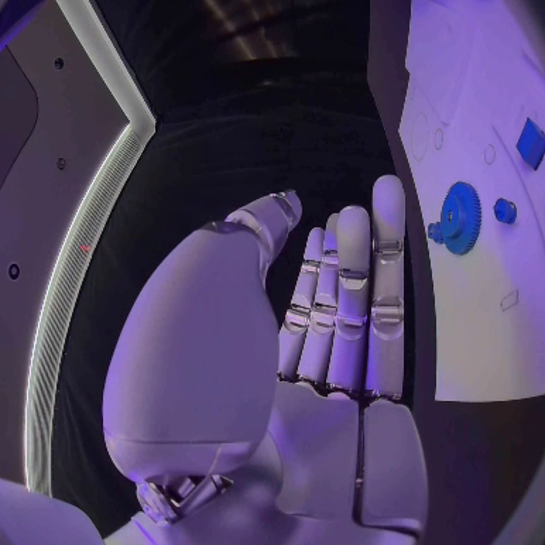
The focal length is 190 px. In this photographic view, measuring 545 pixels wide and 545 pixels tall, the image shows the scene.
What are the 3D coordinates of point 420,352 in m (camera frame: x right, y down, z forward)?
(0.226, 0.097, 0.231)

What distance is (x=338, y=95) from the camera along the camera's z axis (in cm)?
90.4

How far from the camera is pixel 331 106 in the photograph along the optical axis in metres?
0.88

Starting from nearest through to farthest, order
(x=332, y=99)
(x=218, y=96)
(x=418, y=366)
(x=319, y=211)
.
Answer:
(x=418, y=366) < (x=319, y=211) < (x=332, y=99) < (x=218, y=96)

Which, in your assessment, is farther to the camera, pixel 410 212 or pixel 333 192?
pixel 333 192

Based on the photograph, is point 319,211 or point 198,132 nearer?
point 319,211

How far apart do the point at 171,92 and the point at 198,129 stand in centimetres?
47.7

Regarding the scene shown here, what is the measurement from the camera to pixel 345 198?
0.68 m

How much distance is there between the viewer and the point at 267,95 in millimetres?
1038

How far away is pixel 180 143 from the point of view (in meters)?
1.10

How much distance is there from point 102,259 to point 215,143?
95.9 centimetres

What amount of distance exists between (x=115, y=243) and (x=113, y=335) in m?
0.50

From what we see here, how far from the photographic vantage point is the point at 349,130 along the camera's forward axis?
0.80 meters

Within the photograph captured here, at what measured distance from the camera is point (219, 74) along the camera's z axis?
1061mm

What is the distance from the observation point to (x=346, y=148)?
762 millimetres

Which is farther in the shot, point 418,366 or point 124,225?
point 124,225

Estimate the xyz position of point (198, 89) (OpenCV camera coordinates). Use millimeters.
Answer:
(-567, -1173, 1160)

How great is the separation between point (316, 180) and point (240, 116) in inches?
26.28

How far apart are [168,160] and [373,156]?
3.982ft

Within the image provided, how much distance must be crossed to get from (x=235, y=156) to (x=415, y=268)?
907 millimetres

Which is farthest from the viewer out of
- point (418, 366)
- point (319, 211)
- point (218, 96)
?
point (218, 96)

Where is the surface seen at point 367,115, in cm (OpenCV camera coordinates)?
(52.1, -66.3, 80.8)

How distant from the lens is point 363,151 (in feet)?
2.42
